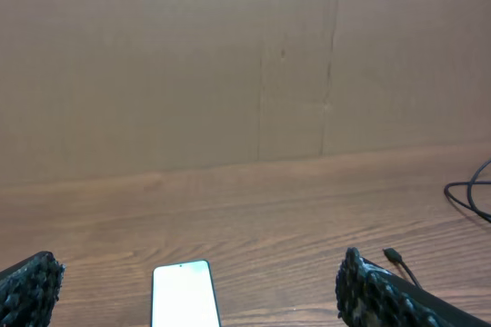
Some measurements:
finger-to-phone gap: 27.5 centimetres
